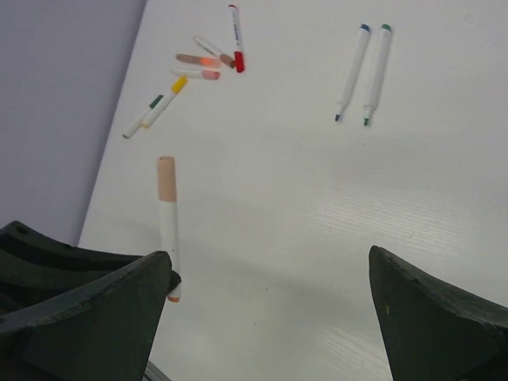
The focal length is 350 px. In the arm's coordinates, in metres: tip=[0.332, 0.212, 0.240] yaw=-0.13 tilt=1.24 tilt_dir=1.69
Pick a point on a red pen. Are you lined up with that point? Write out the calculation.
Red pen: at (239, 54)
Spot straight below the gripper: (411, 284)
Error right in the picture ≈ -0.205 m
Error up in the picture ≈ 0.344 m
Picture right, in the arm's axes = (cos(yaw), sin(yaw)) = (cos(-0.13), sin(-0.13)) = (0.992, -0.130)
Picture up, in the arm's axes = (-sin(yaw), cos(yaw)) = (0.130, 0.992)
Move = error right * picture right + error up * picture up = -0.205 * (0.992, -0.130) + 0.344 * (0.130, 0.992) = (-0.159, 0.368) m
Target = tip + move = (0.332, 0.212) + (-0.159, 0.368) = (0.173, 0.580) m
Distance to move = sqrt((-0.159)^2 + 0.368^2) = 0.401 m
Lined up (within 0.02 m)? 0.401 >= 0.02, so no
